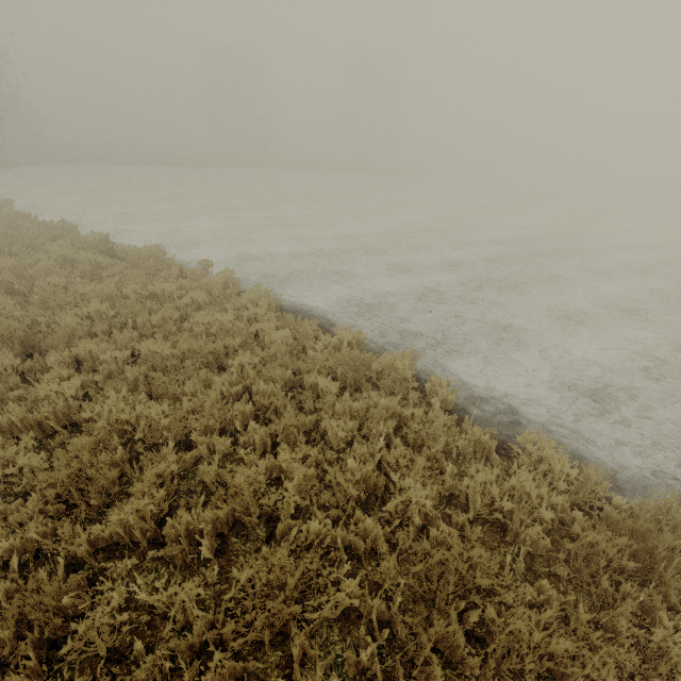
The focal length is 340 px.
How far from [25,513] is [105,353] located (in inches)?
112

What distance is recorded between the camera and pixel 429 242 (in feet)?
49.5

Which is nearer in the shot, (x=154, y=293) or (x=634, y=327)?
(x=154, y=293)

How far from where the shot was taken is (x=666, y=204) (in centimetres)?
3219

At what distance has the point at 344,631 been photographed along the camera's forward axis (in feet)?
9.42

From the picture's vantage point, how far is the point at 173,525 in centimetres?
329

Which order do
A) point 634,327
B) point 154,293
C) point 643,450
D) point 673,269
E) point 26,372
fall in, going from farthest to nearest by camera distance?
point 673,269, point 634,327, point 154,293, point 26,372, point 643,450

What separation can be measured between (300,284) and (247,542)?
7456 millimetres

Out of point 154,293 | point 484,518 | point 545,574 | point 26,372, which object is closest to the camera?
point 545,574

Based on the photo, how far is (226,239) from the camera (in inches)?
561

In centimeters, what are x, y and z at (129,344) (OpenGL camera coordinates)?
(-371, -7, -598)

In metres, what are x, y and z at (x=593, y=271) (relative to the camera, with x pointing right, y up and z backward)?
(9.11, 2.48, -12.28)

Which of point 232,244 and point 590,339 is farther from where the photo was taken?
point 232,244

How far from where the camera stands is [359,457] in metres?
4.21

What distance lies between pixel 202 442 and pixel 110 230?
46.8 ft

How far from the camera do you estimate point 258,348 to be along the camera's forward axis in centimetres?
610

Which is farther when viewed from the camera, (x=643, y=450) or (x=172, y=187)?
(x=172, y=187)

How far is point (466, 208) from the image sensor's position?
25.2 meters

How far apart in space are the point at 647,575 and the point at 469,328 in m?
5.37
